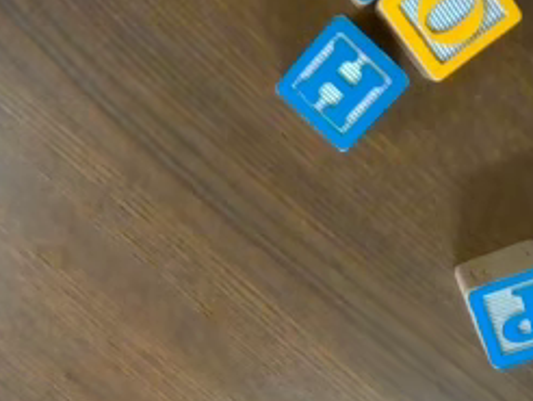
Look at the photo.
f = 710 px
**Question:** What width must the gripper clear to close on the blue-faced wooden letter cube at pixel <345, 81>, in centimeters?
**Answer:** Probably around 3.0 cm.

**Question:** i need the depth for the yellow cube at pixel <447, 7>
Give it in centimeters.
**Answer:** 20.5 cm or so.

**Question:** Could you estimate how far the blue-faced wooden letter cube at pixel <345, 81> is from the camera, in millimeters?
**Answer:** 215 mm or so.

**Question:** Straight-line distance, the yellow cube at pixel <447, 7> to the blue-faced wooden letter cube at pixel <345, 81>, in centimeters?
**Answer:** It's about 3.5 cm.

